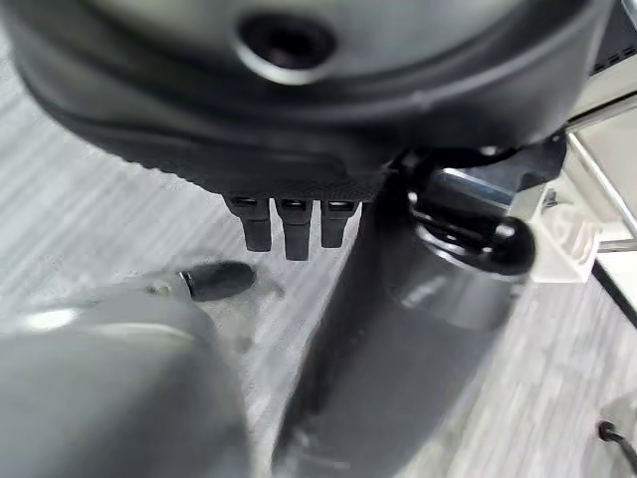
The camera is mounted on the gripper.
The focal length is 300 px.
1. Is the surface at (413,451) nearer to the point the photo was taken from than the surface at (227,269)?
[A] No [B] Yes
B
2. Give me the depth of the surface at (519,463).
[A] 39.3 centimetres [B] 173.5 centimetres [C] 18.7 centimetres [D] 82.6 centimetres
D
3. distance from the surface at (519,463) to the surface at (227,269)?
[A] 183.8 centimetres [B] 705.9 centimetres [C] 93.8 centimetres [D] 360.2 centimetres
C
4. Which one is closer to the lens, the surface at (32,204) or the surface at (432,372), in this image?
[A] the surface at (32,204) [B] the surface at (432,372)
B
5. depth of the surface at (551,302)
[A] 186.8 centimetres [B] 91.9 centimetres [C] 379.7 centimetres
B
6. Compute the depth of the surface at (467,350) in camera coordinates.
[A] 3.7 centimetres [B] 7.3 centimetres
B
